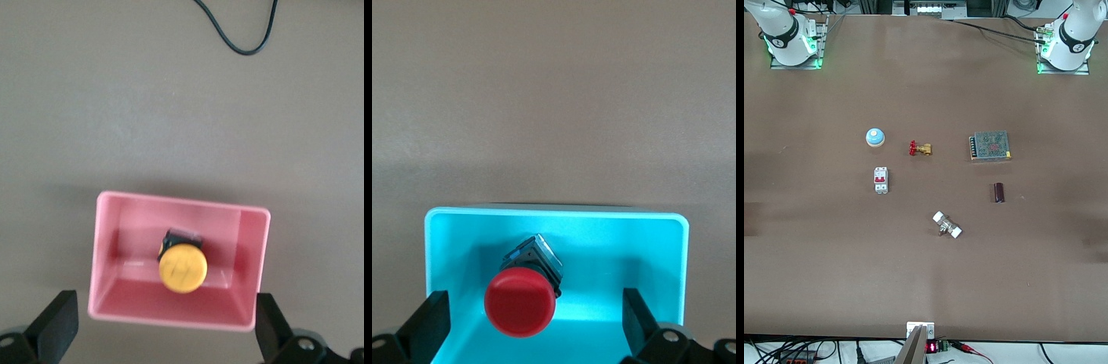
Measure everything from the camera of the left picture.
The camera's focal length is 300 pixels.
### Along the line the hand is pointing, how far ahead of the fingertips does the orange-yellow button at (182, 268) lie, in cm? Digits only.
7.9

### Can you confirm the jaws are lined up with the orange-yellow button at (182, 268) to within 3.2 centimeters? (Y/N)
Y

